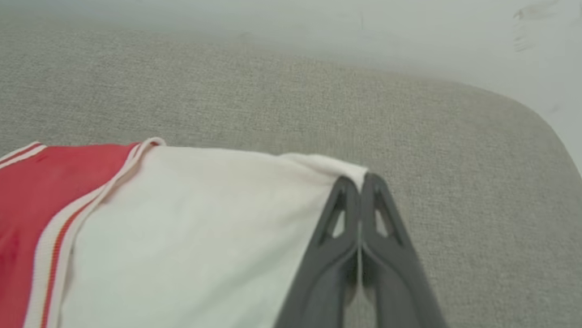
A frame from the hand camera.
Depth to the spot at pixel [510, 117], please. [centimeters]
35.4cm or so.
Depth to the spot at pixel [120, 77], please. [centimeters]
32.2cm or so.
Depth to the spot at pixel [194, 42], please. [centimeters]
37.5cm or so.
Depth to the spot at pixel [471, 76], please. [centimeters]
52.7cm or so.
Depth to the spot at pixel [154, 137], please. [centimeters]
27.8cm or so.
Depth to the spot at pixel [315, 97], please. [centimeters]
33.0cm or so.
